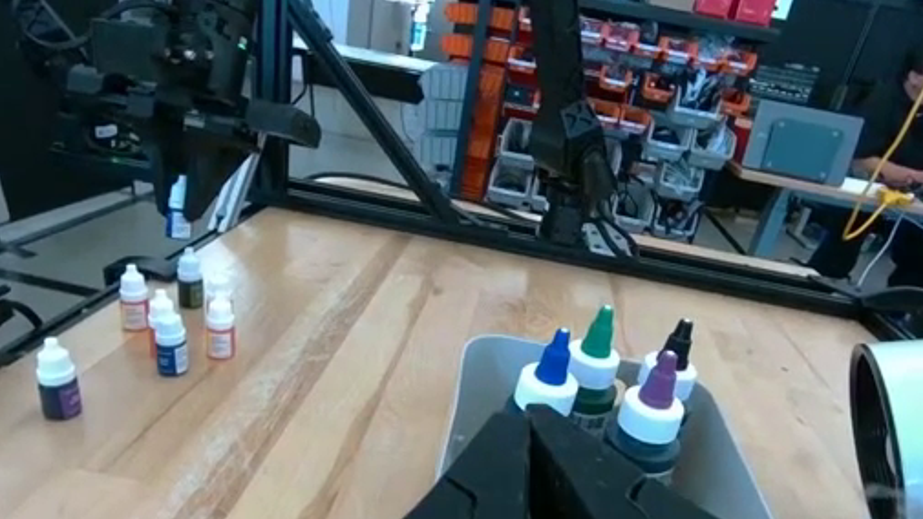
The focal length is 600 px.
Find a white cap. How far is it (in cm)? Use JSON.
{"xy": [55, 366], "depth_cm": 32.6}
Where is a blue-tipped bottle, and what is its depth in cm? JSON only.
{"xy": [547, 386], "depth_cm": 26.3}
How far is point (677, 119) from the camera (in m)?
2.068
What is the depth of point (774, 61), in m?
3.523
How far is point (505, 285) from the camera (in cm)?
62.0
